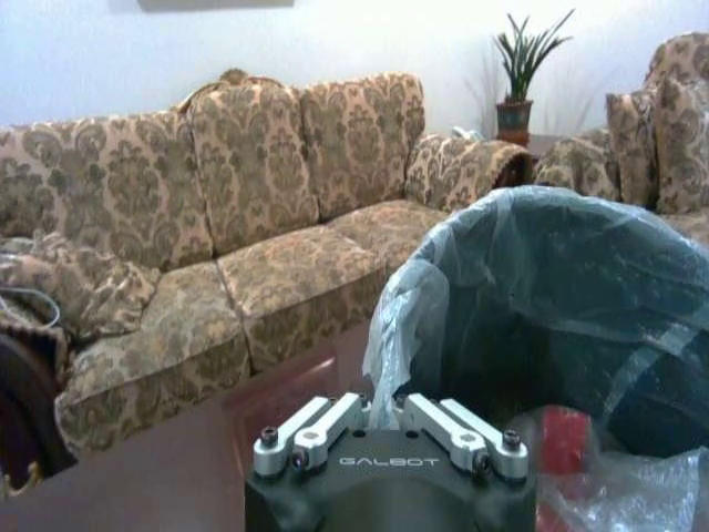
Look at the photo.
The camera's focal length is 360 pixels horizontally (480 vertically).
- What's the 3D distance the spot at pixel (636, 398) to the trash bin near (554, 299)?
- They're about 0.078 metres apart.
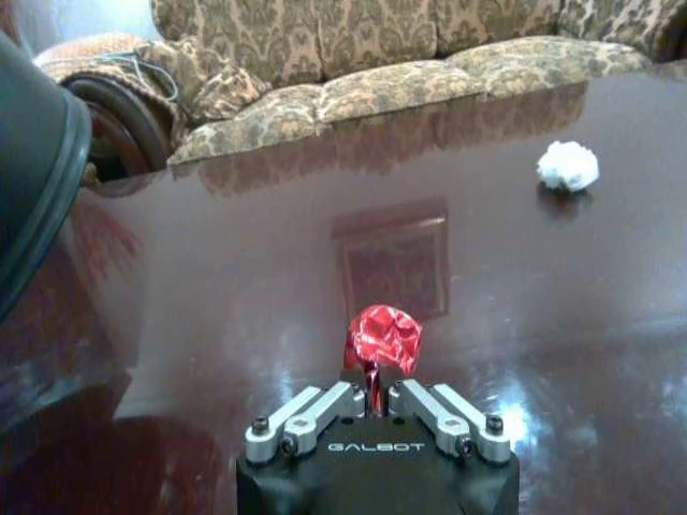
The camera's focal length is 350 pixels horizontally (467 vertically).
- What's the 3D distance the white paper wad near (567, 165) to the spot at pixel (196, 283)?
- They're about 0.496 metres apart.
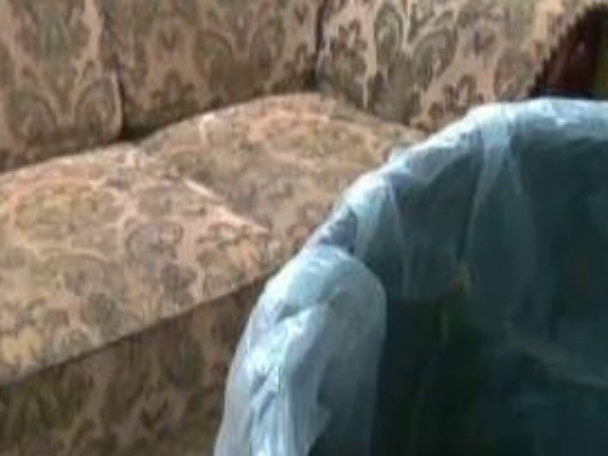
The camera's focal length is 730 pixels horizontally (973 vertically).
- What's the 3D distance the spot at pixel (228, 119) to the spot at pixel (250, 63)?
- They're about 0.155 metres apart.
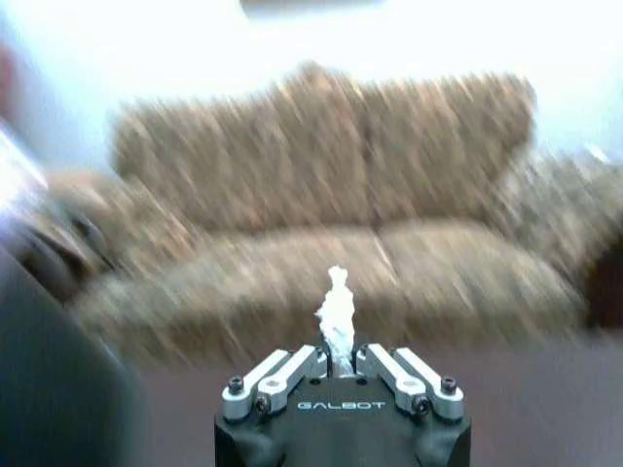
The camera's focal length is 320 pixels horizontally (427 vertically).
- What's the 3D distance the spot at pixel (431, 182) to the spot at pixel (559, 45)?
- They're about 0.984 metres apart.
